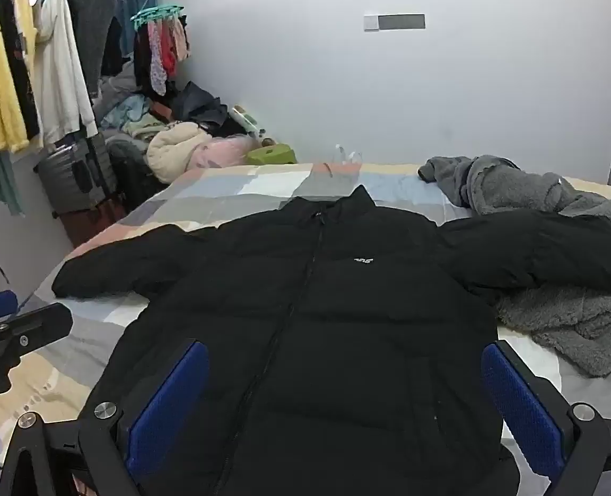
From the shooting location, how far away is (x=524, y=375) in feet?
0.254

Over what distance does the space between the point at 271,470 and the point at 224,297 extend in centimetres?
30.1

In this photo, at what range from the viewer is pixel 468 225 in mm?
488

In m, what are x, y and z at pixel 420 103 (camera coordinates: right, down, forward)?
(0.610, -0.797, 1.569)

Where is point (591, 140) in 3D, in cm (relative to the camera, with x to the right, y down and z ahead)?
(159.8, -62.6, 123.3)

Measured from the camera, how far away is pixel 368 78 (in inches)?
62.85

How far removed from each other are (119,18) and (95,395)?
2148 millimetres

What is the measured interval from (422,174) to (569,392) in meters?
0.683

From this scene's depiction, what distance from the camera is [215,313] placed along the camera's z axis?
48.2cm

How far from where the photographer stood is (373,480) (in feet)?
0.765

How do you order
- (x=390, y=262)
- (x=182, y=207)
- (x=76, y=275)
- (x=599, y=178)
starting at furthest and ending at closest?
(x=599, y=178) > (x=182, y=207) > (x=76, y=275) > (x=390, y=262)

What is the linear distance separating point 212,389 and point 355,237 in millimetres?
368

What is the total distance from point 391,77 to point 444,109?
339mm

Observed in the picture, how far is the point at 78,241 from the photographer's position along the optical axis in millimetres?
1838

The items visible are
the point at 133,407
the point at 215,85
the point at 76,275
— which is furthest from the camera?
the point at 215,85

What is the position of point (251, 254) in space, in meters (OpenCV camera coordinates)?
(-0.103, 0.013, 0.617)

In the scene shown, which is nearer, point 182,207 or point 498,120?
point 182,207

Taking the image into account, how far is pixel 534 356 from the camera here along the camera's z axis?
1.105ft

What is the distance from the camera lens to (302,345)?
392mm

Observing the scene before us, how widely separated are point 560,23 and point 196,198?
193.6 centimetres

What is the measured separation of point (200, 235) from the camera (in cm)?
67.8

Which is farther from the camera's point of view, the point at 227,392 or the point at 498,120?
the point at 498,120

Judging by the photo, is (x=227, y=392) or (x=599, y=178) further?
(x=599, y=178)
